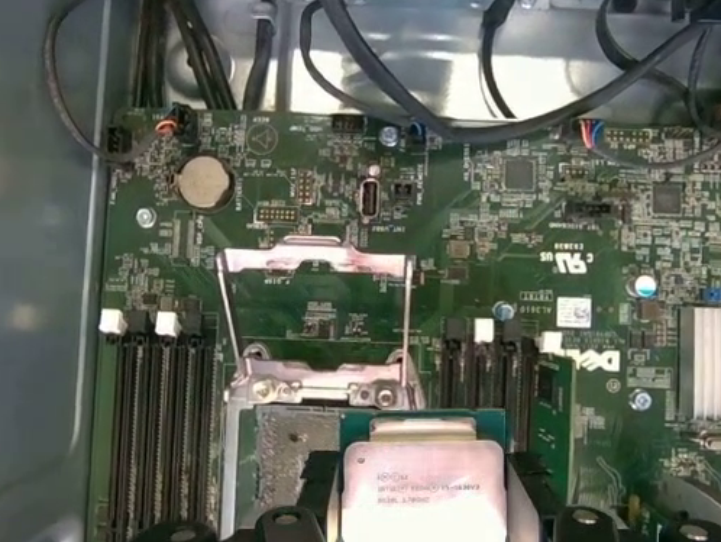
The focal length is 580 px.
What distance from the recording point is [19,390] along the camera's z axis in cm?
18.9

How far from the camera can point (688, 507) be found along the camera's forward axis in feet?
0.578

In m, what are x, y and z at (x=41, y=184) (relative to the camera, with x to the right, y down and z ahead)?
(-0.106, -0.029, 0.193)

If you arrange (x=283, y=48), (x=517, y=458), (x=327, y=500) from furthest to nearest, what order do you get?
(x=283, y=48) → (x=517, y=458) → (x=327, y=500)

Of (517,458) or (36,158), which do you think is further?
(36,158)

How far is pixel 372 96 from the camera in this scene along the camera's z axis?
239 millimetres

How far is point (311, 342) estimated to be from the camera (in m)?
0.224

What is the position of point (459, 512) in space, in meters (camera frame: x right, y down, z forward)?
(0.025, 0.060, 0.143)

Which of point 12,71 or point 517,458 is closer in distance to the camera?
point 517,458

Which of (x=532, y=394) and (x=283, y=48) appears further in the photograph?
(x=283, y=48)

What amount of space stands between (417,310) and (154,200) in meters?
0.112

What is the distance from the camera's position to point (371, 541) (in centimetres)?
14.5

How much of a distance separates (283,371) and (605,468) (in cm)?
12.8

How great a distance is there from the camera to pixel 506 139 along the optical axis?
216 mm

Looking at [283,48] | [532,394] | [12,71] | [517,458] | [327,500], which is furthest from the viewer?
[283,48]

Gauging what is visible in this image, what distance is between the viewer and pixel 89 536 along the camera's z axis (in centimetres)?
22.6

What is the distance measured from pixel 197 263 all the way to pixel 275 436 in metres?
0.073

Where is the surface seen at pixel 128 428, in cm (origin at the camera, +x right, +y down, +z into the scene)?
(-8.9, 6.0, 22.5)

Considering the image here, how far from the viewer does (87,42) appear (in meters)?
0.214

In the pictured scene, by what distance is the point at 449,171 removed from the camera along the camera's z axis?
22.3 centimetres

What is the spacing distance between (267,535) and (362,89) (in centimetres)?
18.4

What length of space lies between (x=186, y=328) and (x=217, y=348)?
0.062ft

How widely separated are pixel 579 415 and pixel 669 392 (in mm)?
36
